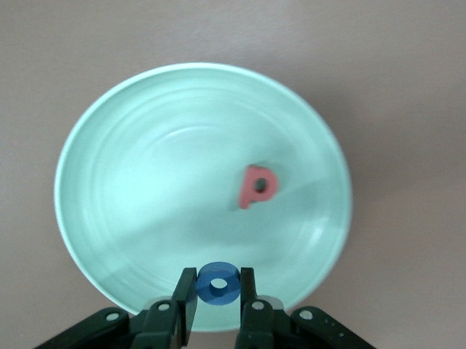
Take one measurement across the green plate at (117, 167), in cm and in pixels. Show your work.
True size ≈ 19.2 cm
Edges: (54, 190), (350, 183)
Size in pixels = √((350 − 54)² + (190 − 183)²) = 296 px
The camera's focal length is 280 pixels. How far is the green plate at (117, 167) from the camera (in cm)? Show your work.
Depth = focal length × true size / size in pixels = 280 × 19.2 / 296 = 18.2 cm
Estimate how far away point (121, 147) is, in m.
0.191
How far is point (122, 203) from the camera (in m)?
0.204
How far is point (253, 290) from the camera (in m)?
0.134
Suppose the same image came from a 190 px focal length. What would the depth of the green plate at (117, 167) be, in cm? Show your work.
Depth = focal length × true size / size in pixels = 190 × 19.2 / 296 = 12.3 cm
